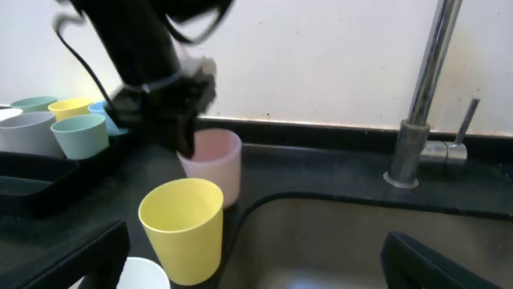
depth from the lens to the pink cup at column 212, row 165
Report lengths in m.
around 0.306 meters
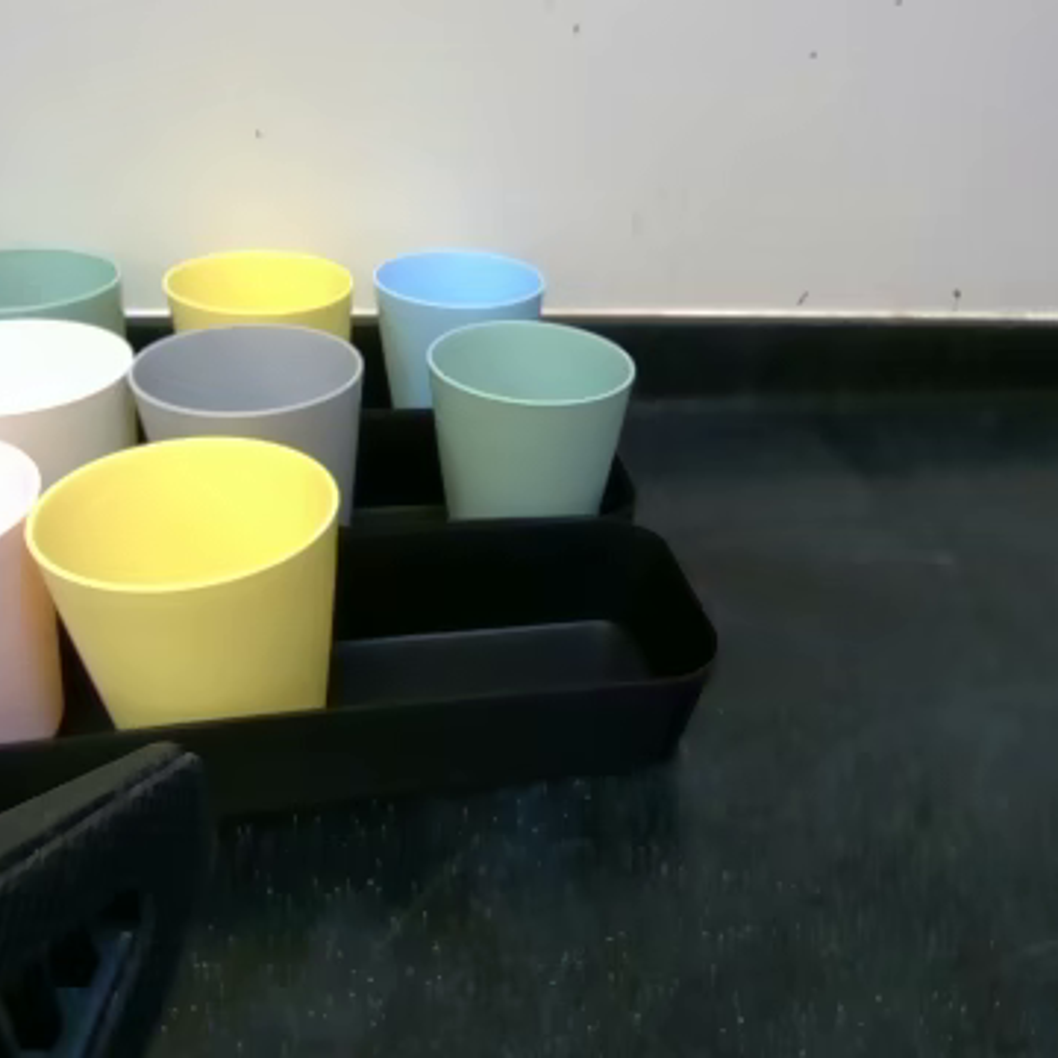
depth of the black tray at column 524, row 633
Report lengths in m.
around 0.356 meters
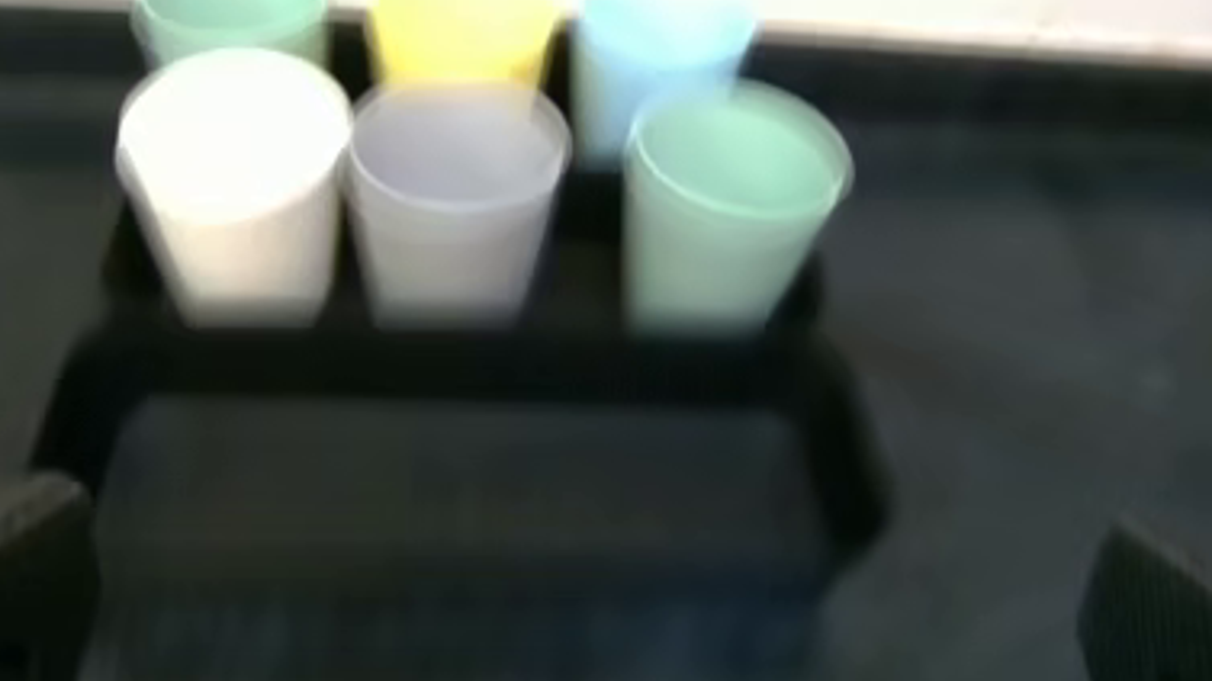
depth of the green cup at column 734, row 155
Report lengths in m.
around 0.390 meters
